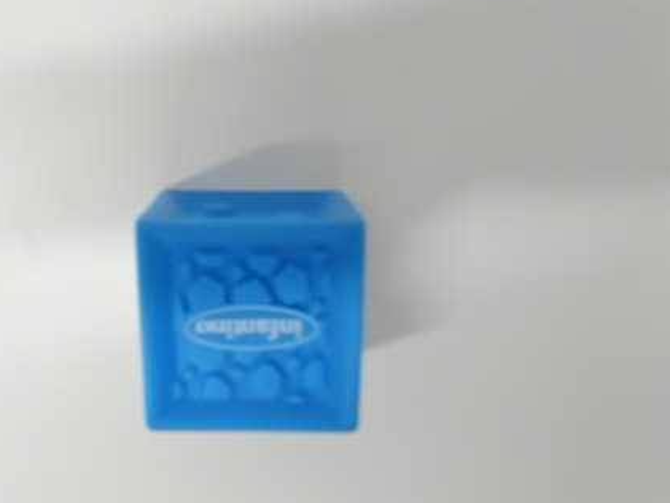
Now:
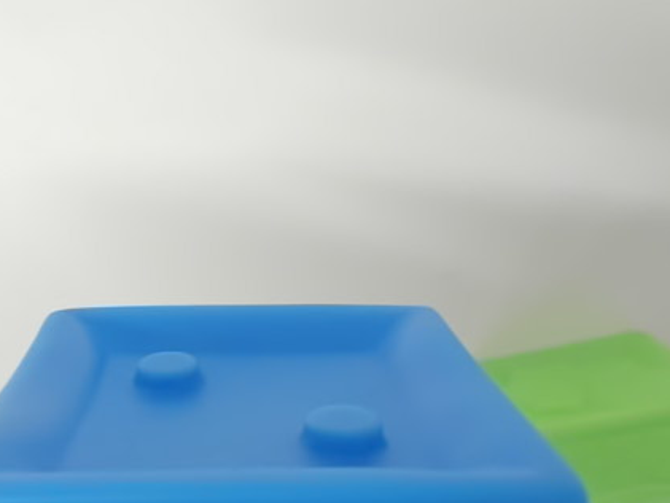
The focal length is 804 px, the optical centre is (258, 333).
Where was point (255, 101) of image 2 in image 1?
out of view
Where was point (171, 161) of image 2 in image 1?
out of view
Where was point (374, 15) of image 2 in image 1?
out of view
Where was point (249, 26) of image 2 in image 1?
out of view
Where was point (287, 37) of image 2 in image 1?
out of view
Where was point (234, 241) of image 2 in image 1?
out of view
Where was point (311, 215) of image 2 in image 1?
out of view
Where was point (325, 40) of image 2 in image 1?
out of view
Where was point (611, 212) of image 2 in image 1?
out of view
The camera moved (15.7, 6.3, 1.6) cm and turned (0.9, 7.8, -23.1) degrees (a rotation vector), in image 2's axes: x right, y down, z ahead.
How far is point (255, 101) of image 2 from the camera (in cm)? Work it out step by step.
Same point in image 1: out of view, so can't triangulate
Depth by eye: about 22.8 cm
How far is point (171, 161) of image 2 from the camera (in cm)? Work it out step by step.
Same point in image 1: out of view, so can't triangulate
Depth by eye: about 23.3 cm
